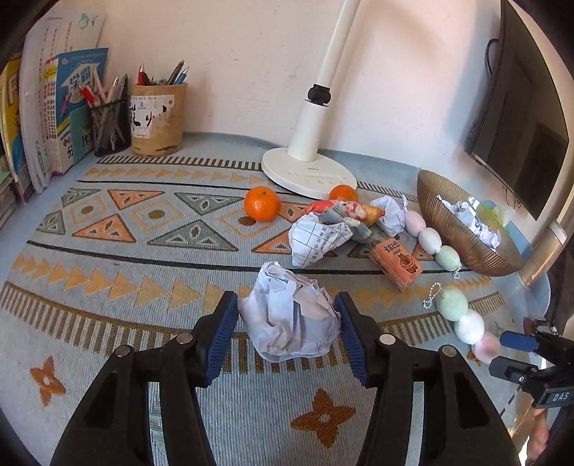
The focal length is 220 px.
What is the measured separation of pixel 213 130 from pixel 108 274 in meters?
0.329

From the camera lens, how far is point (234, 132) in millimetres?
378

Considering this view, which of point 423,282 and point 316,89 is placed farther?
point 316,89

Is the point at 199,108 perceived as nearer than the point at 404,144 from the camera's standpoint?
Yes

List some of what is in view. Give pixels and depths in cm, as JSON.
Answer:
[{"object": "snack wrapper", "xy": [344, 212], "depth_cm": 20.9}, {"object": "crumpled paper ball", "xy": [291, 315], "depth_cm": 10.7}]

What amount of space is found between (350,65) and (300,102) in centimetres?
12.7

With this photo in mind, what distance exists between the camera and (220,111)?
345 millimetres

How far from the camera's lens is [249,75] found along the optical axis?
0.306 metres

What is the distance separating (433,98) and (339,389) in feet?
1.854

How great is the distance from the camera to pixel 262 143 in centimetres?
39.8

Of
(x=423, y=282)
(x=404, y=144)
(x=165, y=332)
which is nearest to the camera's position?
(x=165, y=332)

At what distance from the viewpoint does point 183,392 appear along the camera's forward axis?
0.047 m

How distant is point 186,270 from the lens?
0.169 m

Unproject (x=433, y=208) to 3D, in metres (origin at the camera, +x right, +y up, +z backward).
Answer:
(0.215, 0.046, -0.265)

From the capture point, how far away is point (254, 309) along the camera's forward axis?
11.0 cm

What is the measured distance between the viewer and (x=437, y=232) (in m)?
0.273

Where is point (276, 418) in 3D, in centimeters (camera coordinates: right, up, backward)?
(-0.5, -10.9, -10.3)

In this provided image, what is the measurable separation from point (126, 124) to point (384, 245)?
45.8 centimetres
